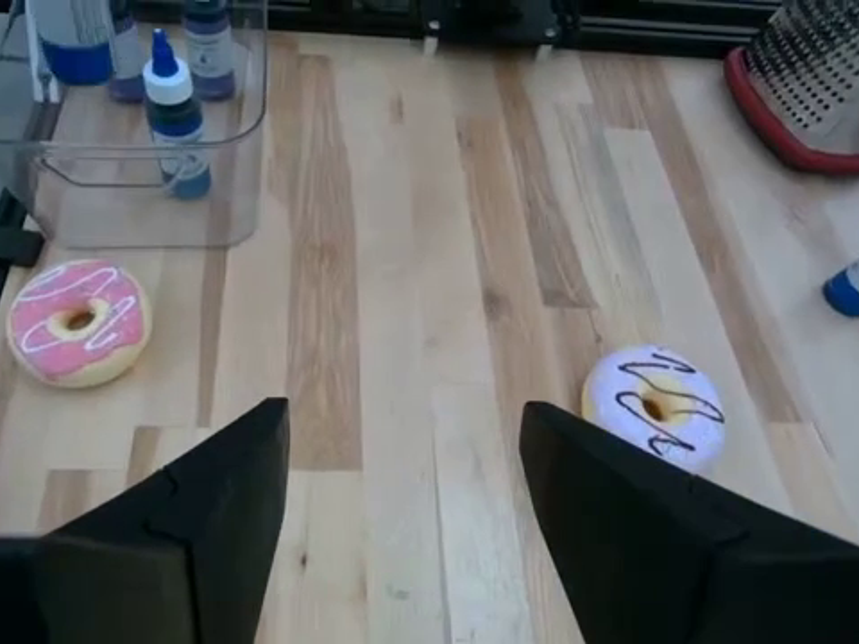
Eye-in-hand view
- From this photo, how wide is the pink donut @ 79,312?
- It's about 7.9 cm across.
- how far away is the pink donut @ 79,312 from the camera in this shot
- Its depth is about 35.6 cm.
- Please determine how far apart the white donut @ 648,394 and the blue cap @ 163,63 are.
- approx 35.1 cm
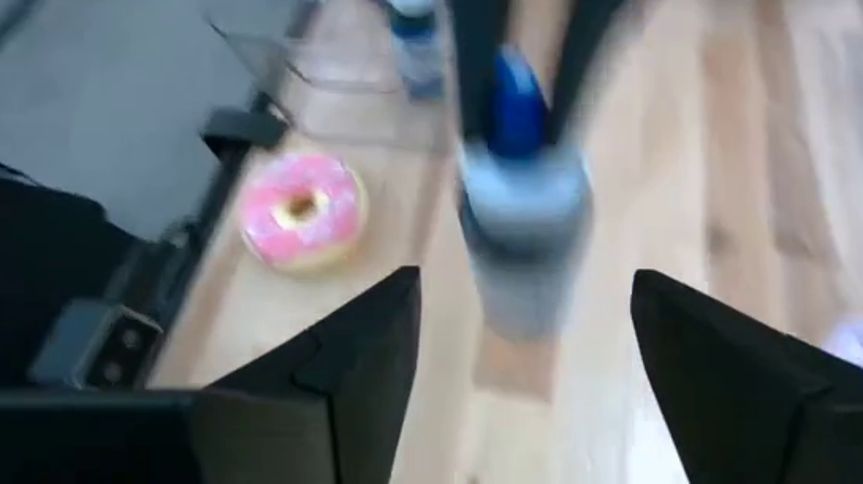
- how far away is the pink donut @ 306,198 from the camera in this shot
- Its depth is about 32.9 cm.
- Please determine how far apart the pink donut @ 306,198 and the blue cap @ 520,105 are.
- approx 25.9 cm
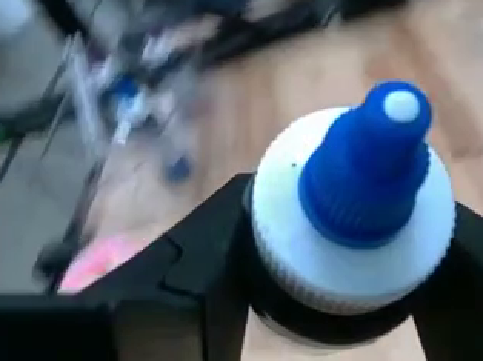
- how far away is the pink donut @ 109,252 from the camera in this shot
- Its depth is about 42.7 cm.
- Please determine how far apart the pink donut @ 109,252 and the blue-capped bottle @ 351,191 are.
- approx 40.7 cm
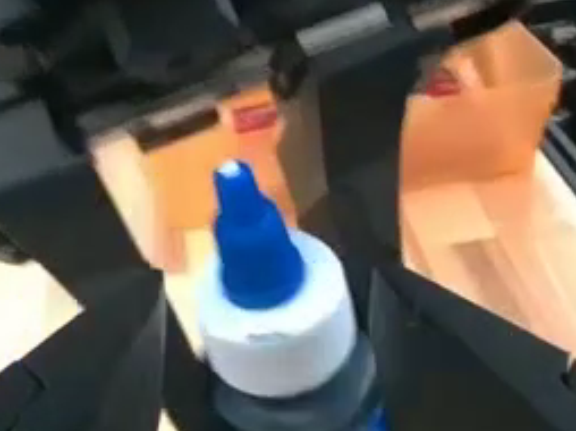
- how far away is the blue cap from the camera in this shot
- Its depth is about 11.5 cm.
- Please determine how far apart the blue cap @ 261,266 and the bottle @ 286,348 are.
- approx 1.4 cm
